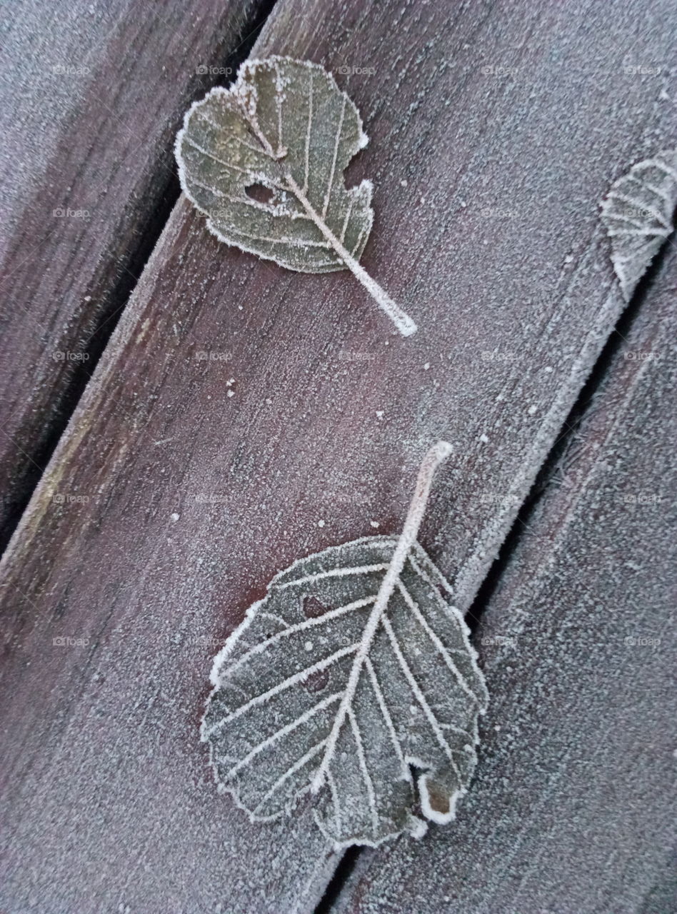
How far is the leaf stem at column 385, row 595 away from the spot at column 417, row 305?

0.060 m

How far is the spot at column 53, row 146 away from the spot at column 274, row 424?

0.075 m

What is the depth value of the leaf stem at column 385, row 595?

0.140 m

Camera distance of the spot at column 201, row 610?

0.143 m

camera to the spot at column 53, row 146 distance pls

0.142 m

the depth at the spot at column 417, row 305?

0.140 m

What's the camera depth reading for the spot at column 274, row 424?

0.143 m

